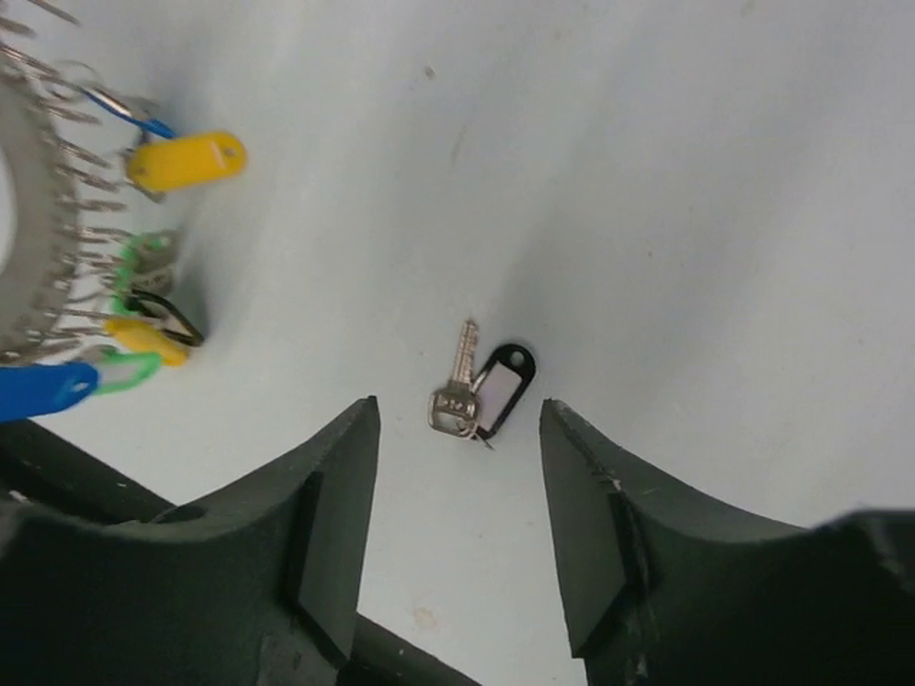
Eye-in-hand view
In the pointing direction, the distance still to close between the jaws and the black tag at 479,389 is 2.8 in.
